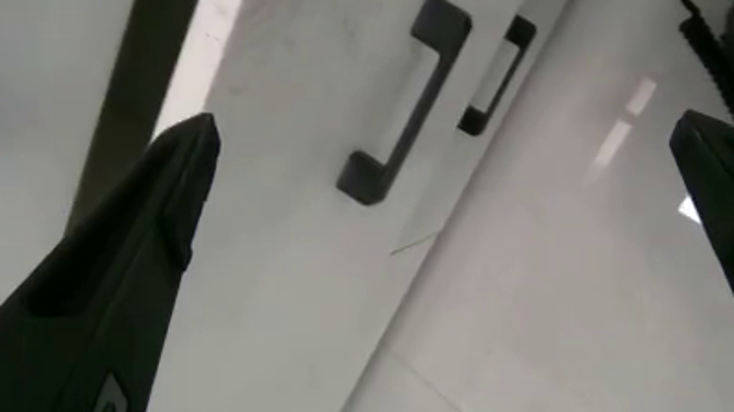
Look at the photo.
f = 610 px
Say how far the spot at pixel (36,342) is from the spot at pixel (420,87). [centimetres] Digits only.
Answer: 26.8
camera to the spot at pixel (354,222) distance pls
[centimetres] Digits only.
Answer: 36.3
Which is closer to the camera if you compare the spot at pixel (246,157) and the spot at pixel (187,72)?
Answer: spot at pixel (187,72)
